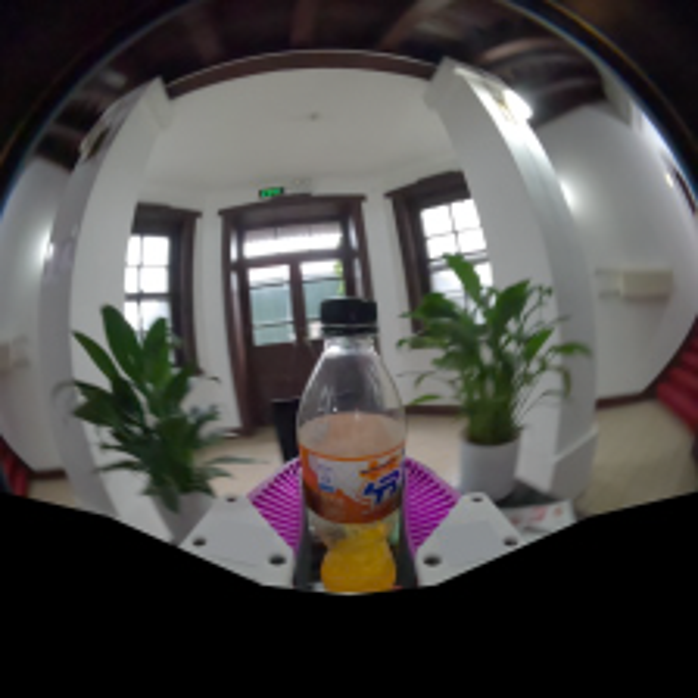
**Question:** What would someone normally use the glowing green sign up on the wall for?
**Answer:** Finding the way out

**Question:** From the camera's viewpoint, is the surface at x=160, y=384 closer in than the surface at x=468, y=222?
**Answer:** Yes.

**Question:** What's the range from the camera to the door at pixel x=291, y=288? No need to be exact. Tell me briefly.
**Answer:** The camera is 12 ft from the door at pixel x=291, y=288.

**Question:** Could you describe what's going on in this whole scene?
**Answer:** A clear plastic bottle with an orange label stands upright in front of the gripper, with some orange drink in it. Behind it is a white-walled room with dark wood-framed doors and windows. Leafy green potted plants stand on both sides, and a green sign glows above the doors.

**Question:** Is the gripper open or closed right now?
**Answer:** Open, around the bottle

